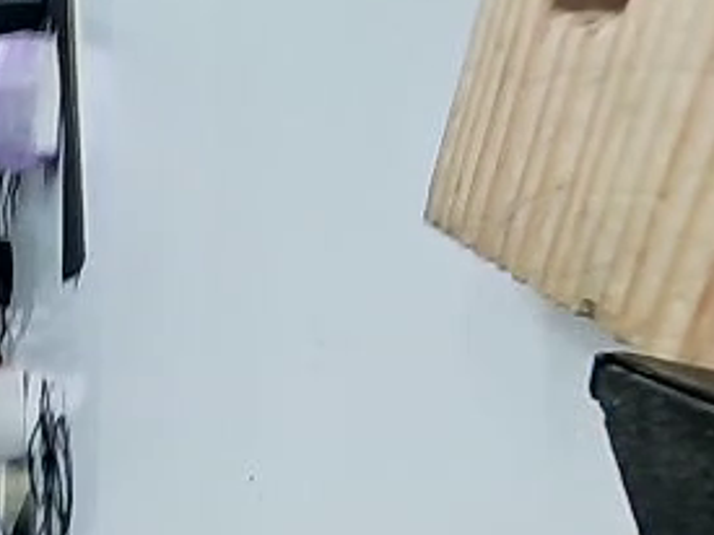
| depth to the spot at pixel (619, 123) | 12.0 cm. |
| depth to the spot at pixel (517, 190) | 13.8 cm. |
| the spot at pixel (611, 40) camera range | 12.2 cm. |
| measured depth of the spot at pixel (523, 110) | 13.9 cm. |
